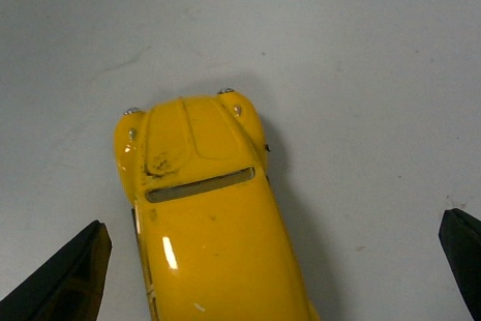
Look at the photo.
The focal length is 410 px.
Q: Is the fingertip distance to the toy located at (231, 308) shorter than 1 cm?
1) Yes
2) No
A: 2) No
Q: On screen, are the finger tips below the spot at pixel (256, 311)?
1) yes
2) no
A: 2) no
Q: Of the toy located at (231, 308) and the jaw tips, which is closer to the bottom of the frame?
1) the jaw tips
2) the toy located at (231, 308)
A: 2) the toy located at (231, 308)
